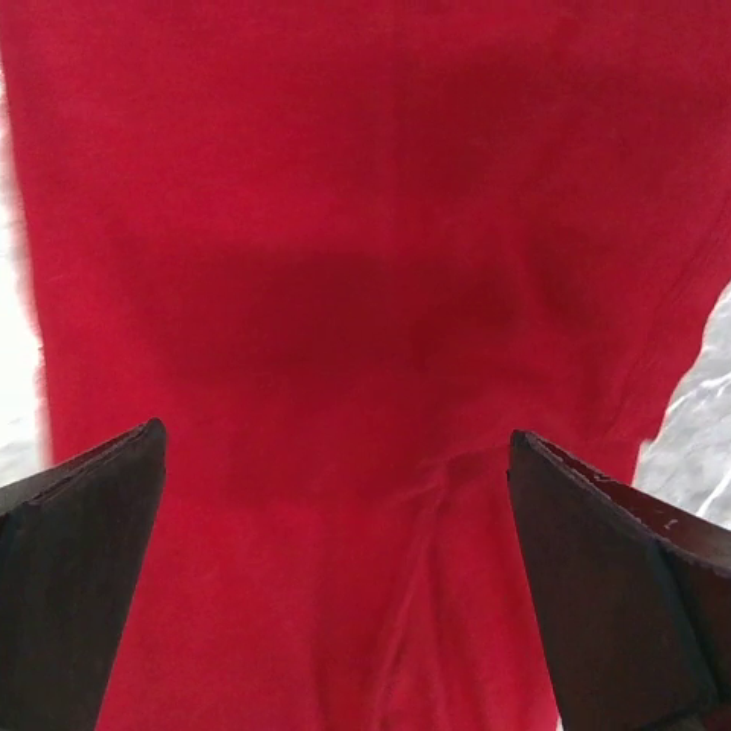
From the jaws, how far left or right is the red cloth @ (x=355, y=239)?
Right 0.004 m
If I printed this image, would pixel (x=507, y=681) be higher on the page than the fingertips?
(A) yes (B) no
B
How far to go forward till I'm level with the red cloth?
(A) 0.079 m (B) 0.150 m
A
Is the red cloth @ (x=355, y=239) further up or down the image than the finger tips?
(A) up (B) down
A
